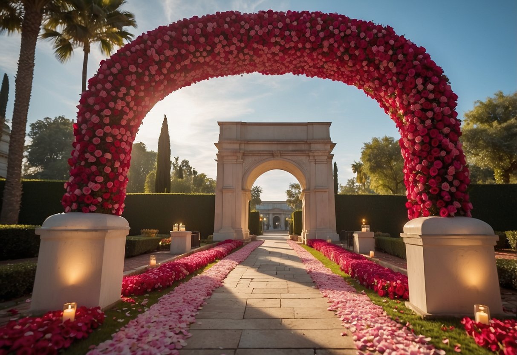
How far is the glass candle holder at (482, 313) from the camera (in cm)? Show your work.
Endpoints: (482, 304), (482, 323)
Real size ≈ 21.5 cm
Size in the image = 323 - 304 = 19 px
Focal length ≈ 280 px
Depth = focal length * real size / size in the image = 280 * 21.5 / 19 = 316.8 cm
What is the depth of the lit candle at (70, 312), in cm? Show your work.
Endpoints: (72, 302), (70, 320)
Real size ≈ 20.9 cm
Size in the image = sqrt((72 - 70)^2 + (320 - 302)^2) = 18 px
Depth = focal length * real size / size in the image = 280 * 20.9 / 18 = 325.1 cm
